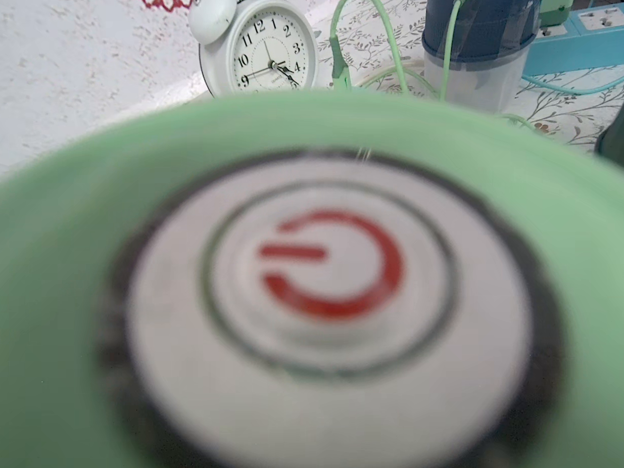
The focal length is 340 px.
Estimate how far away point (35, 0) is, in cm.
35.4
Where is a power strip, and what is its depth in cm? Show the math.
Location: (606, 35)
Edge pixels: (613, 4), (623, 63)
Apparent size = sqrt((623 - 613)^2 + (63 - 4)^2) = 60 px
Real size: about 5.6 cm
Depth = focal length * real size / apparent size = 340 * 5.6 / 60 = 31.7 cm
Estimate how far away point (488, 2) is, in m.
0.237
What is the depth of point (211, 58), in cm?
30.8
